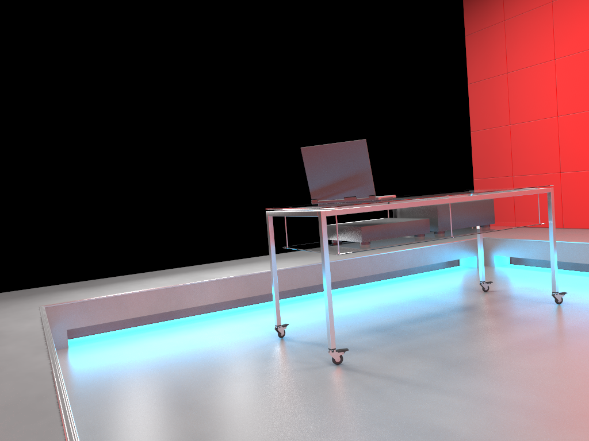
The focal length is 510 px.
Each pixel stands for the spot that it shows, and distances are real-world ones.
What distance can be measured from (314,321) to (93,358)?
121cm

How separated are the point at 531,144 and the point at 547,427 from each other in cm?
380

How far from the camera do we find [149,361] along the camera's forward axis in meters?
2.47

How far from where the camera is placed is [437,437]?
152 centimetres

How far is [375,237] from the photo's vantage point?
2.49 metres

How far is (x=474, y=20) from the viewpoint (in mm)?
5214

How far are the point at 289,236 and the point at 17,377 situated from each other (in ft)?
9.59

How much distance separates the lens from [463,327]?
104 inches

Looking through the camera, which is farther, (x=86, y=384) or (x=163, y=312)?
(x=163, y=312)

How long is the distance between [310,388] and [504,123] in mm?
3984

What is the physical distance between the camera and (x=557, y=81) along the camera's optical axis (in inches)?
177

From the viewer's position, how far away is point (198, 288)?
10.4ft

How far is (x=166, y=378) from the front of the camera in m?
2.21

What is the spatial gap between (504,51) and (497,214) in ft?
5.23

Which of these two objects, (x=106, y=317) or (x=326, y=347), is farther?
(x=106, y=317)

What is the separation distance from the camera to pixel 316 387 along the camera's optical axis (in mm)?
1980

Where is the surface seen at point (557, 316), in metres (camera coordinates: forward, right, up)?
(2.69, 1.39, -0.51)

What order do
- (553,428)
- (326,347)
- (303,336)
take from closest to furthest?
(553,428) < (326,347) < (303,336)

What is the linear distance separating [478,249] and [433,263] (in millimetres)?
749

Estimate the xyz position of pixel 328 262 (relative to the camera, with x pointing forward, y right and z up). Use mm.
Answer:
(2187, 147, -179)

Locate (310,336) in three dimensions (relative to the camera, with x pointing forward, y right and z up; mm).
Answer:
(2688, 83, -611)

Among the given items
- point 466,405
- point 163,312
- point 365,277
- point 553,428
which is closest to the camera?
point 553,428

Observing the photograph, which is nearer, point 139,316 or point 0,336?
point 0,336
